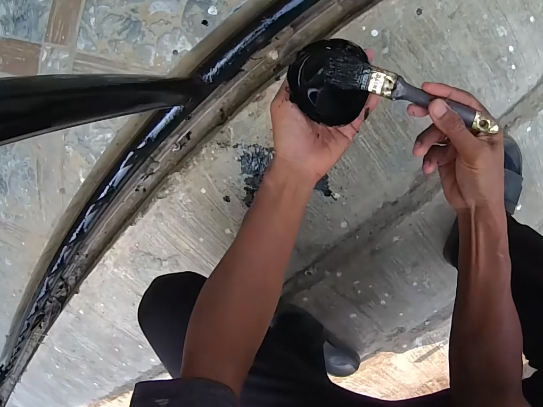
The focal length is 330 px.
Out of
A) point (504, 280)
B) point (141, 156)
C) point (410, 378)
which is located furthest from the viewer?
point (410, 378)

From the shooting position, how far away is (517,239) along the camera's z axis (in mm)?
415

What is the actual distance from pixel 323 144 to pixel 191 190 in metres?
0.282

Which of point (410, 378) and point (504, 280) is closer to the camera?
point (504, 280)

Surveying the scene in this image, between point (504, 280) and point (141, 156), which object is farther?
point (141, 156)

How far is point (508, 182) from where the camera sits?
1.521ft

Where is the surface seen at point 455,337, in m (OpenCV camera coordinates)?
(0.197, 0.154, 0.299)

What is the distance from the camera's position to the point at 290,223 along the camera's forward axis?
342 millimetres

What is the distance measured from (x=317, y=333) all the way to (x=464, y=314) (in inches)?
15.21

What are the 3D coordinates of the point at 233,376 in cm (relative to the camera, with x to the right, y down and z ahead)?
(-4.4, 16.9, 29.0)

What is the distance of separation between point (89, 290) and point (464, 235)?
0.751 metres

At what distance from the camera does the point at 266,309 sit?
331mm

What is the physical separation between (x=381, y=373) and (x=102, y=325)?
0.735 metres

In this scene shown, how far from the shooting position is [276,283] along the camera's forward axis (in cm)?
34.0

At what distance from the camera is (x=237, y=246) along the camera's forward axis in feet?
1.094

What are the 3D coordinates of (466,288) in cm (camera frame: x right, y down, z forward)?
(19.8, 9.3, 28.9)

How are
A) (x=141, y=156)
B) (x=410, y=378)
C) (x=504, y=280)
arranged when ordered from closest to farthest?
(x=504, y=280) → (x=141, y=156) → (x=410, y=378)

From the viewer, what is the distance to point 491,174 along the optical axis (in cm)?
24.5

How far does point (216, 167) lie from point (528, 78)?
57.7 centimetres

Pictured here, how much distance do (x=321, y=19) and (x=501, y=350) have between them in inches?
22.06

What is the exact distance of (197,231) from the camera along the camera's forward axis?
581mm

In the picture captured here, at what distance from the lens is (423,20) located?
15.91 inches
